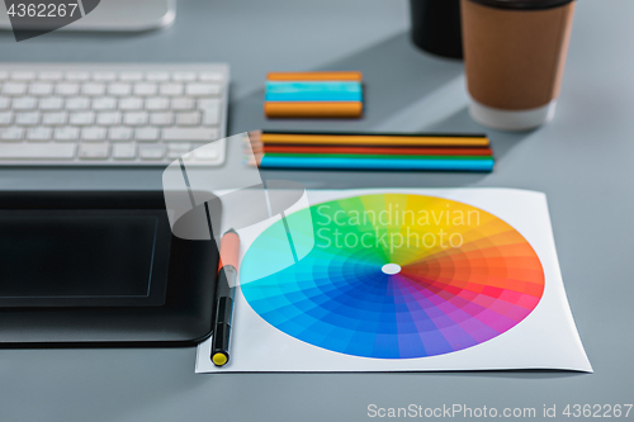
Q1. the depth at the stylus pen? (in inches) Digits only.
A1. 22.8

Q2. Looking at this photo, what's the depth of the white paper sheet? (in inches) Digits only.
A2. 21.9

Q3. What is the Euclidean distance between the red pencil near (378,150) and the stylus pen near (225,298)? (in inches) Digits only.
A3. 6.9

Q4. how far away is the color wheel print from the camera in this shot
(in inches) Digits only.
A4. 23.5

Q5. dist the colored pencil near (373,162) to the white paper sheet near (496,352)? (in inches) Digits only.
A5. 7.2

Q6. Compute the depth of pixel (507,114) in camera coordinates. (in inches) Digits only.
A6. 27.2

